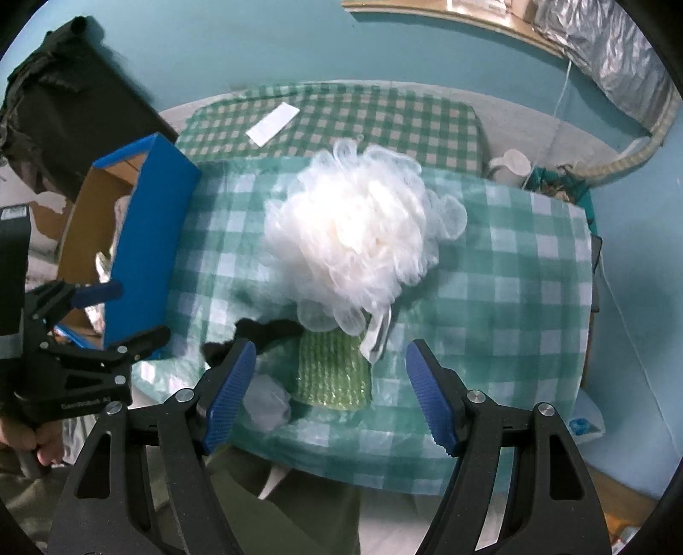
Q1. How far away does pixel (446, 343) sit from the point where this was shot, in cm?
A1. 25.1 centimetres

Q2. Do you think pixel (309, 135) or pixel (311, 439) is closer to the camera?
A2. pixel (311, 439)

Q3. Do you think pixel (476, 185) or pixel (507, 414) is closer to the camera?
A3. pixel (507, 414)

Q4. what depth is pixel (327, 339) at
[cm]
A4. 26.1 centimetres

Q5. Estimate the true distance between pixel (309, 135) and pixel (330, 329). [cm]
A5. 68.4 centimetres

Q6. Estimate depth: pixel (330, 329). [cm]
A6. 26.0 centimetres

